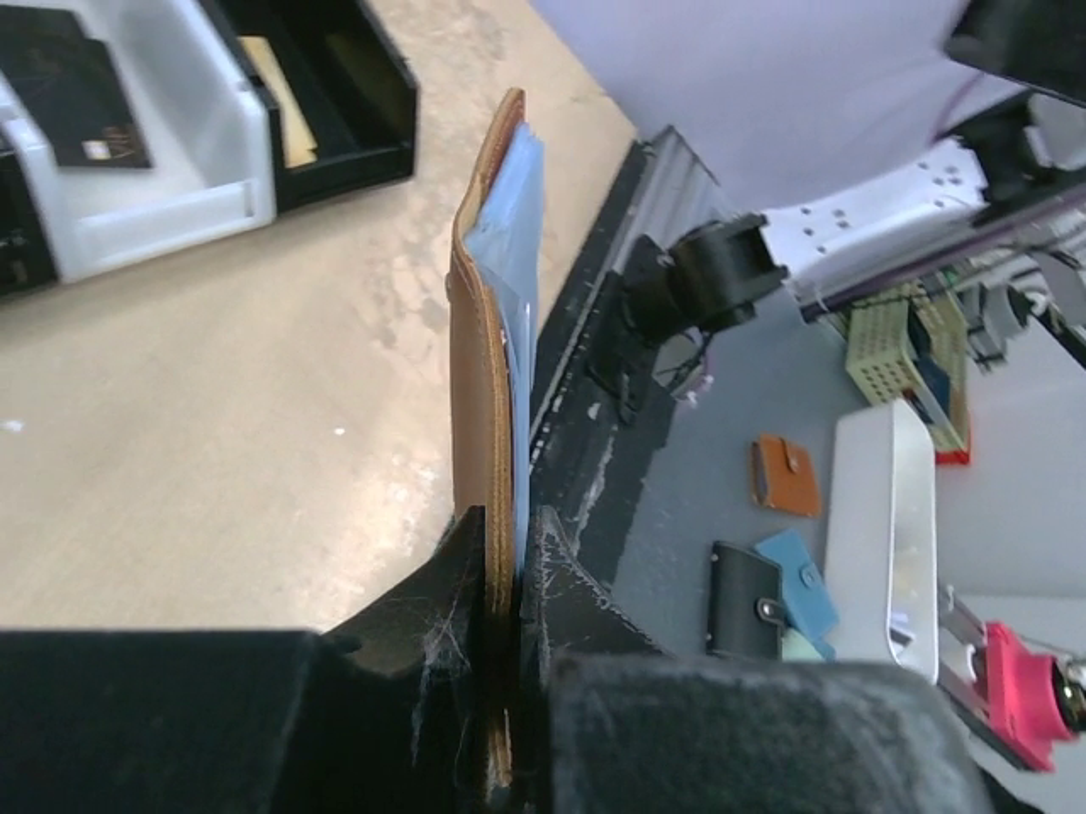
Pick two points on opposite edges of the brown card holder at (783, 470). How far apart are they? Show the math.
True span ≈ 8.0 cm
Opposite edges: (785, 440), (785, 511)
Apparent span = 511 - 440 = 71 px
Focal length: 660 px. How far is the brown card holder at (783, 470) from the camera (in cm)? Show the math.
Depth = focal length × true span / apparent span = 660 × 8.0 / 71 = 74.4 cm
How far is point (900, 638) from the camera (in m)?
0.710
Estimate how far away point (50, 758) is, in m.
0.029
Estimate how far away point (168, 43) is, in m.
0.369
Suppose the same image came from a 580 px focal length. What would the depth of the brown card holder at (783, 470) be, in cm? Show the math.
Depth = focal length × true span / apparent span = 580 × 8.0 / 71 = 65.4 cm
